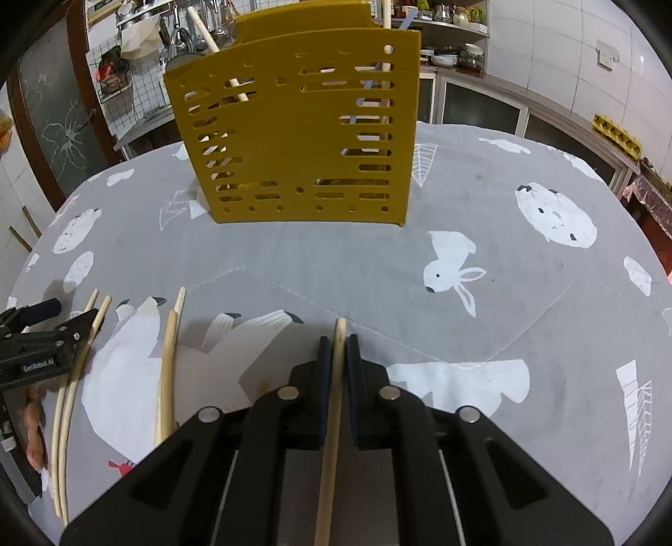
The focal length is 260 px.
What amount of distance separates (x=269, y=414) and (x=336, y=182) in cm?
14.1

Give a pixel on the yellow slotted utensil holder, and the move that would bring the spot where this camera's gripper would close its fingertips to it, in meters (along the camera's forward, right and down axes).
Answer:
(294, 139), offset (0.008, -0.026, -0.117)

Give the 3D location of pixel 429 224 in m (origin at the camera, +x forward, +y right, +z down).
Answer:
(0.173, 0.066, -0.036)

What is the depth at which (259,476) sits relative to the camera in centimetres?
4.5

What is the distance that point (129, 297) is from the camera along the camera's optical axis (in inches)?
6.02

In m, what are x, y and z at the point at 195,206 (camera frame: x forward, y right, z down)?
(0.211, -0.133, -0.065)

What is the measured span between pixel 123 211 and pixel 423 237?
0.331m

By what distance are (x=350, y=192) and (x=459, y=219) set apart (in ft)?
0.275

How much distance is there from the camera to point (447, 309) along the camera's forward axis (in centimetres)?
13.2

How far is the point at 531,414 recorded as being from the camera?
0.292ft

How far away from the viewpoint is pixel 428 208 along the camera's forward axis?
0.185 m

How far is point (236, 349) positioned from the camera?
126mm

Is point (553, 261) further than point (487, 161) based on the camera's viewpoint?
No

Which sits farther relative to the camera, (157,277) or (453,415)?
(157,277)

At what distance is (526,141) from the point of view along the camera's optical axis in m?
0.276

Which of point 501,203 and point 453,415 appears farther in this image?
point 501,203

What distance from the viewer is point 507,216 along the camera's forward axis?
17.6cm

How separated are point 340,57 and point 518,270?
16.8 cm

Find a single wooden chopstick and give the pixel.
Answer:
(332, 420)
